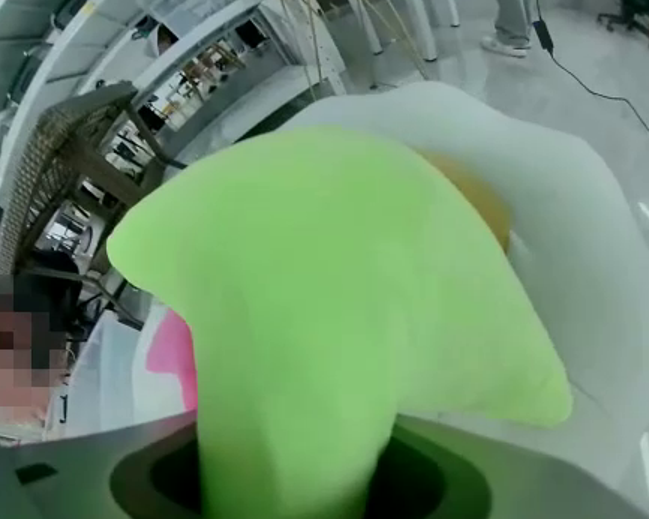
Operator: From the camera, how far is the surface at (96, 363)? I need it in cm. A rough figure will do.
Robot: 48
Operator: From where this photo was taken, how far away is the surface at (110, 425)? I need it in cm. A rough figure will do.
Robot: 25
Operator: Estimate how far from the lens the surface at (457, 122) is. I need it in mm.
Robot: 333
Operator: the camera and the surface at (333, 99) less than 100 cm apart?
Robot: Yes
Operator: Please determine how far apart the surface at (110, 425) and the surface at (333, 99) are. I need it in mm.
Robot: 865
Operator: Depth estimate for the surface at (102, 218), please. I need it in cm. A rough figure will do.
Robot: 80
